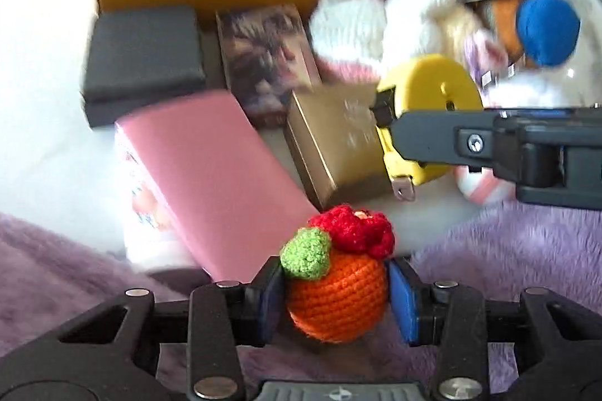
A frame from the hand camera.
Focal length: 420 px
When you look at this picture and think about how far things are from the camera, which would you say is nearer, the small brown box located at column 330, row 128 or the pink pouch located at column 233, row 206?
The pink pouch is closest.
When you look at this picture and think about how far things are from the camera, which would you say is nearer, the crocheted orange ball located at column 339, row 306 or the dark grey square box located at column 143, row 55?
The crocheted orange ball is closest.
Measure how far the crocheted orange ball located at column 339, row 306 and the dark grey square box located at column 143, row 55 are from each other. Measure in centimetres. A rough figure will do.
About 18 centimetres, straight-line.
